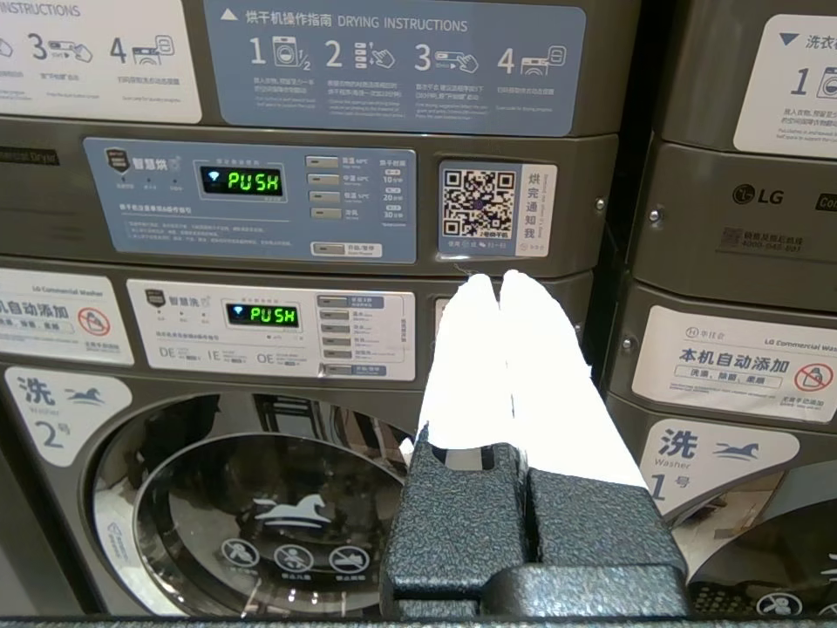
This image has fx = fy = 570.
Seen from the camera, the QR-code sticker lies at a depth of four hundred ninety-six millimetres.
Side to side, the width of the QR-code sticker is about ninety-nine millimetres.
